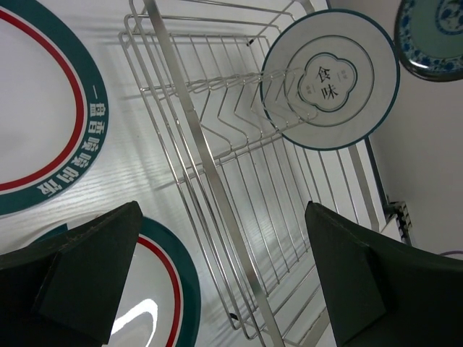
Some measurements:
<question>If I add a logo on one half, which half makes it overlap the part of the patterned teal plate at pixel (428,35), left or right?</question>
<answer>right</answer>
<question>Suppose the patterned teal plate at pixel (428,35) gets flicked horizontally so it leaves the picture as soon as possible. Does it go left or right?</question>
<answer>right</answer>
